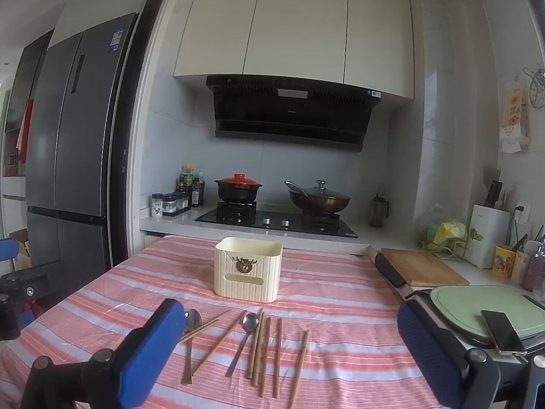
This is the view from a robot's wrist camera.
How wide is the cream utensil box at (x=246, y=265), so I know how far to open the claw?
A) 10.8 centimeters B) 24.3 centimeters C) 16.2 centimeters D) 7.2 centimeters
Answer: C
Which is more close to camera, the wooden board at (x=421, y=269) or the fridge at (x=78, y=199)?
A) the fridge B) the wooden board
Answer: B
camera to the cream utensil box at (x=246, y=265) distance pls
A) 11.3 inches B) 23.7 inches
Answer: B
